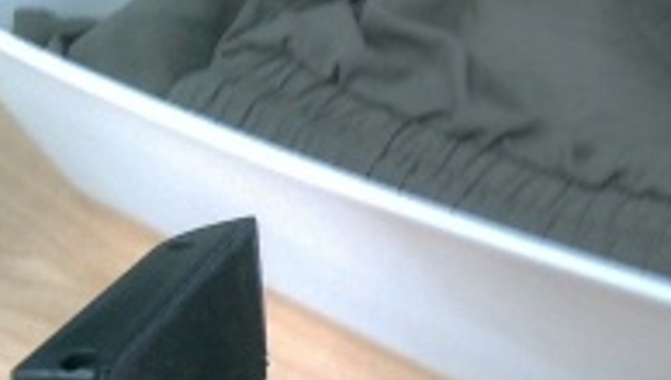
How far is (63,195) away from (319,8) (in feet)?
0.38

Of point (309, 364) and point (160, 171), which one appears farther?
point (309, 364)

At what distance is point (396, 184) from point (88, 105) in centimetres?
7.9

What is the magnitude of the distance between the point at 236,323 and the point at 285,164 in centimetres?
5.8

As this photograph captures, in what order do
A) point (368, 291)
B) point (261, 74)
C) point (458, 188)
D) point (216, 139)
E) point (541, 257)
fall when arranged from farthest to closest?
point (261, 74), point (458, 188), point (368, 291), point (216, 139), point (541, 257)

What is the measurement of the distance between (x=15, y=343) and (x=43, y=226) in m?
0.05

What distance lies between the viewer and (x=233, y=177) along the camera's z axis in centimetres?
16.4

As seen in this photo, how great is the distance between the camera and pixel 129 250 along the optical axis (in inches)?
10.50

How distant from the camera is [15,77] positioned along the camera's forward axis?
20.5 centimetres

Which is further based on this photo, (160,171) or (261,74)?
(261,74)

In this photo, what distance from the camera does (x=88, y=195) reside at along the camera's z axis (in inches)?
11.03

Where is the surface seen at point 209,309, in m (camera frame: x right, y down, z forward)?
(-0.013, 0.013, 0.083)

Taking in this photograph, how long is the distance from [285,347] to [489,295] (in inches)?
4.03

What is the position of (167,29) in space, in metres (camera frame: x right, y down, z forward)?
(-0.052, -0.051, 0.259)

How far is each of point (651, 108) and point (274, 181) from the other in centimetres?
13.6

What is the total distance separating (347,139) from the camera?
0.731 feet

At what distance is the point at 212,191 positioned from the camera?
0.18 m

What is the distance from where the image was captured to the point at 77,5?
0.28 meters

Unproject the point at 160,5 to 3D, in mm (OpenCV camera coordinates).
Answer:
(-55, -60, 262)

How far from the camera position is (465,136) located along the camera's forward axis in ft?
0.71

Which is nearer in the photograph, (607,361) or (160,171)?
(607,361)

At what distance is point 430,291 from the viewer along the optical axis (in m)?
0.15

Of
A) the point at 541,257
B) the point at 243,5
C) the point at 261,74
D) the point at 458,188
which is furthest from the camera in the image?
the point at 243,5
